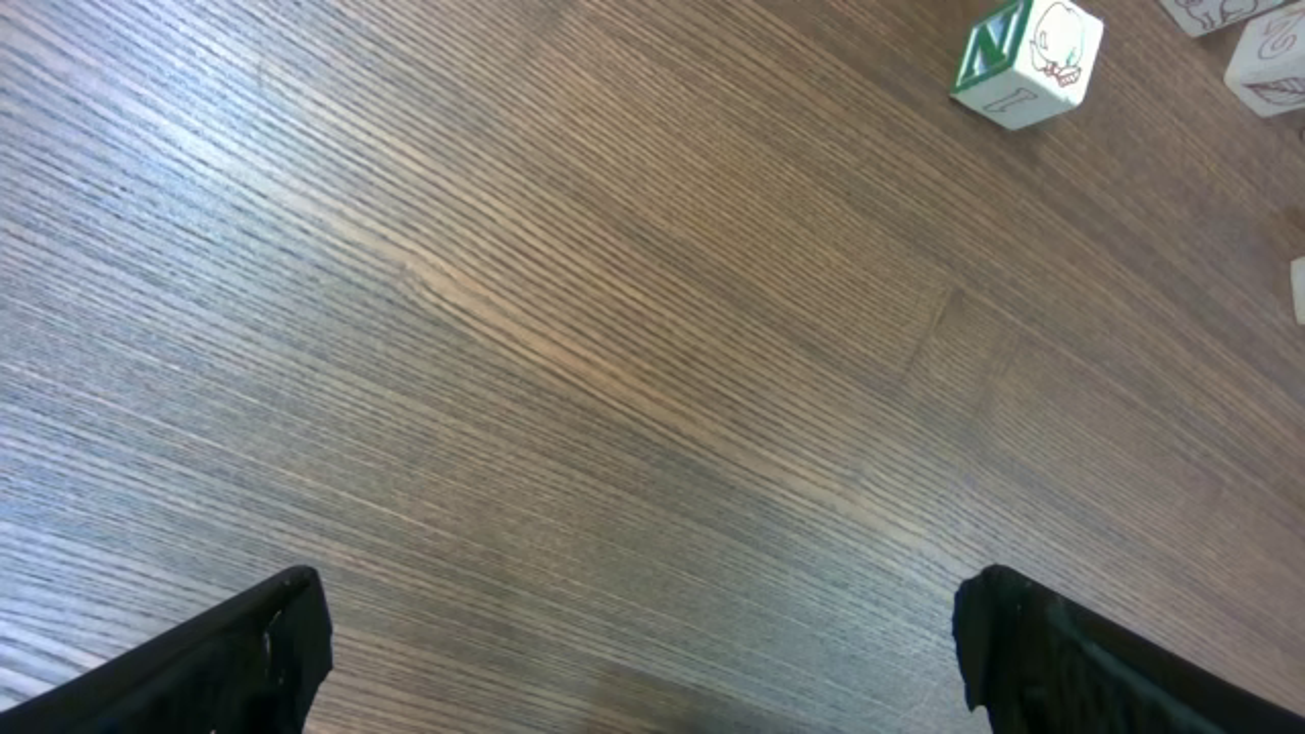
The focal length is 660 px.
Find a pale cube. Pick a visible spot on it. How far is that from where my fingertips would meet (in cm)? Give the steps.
Where the fingertips would meet: at (649, 603), depth ≈ 9.5 cm
Pale cube: at (1034, 41), depth ≈ 21.1 cm
Ahead = object depth - fingertip depth = 21.1 - 9.5 = 11.6 cm
Right of the fingertips ≈ 12.3 cm
Down from the fingertips ≈ -13.9 cm
Straight-line distance = √(ahead² + right² + down²) = √(11.6² + 12.3² + (-13.9)²) = 21.9 cm
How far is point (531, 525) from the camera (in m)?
0.20
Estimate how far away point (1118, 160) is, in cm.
26.2
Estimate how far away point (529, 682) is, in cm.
20.3
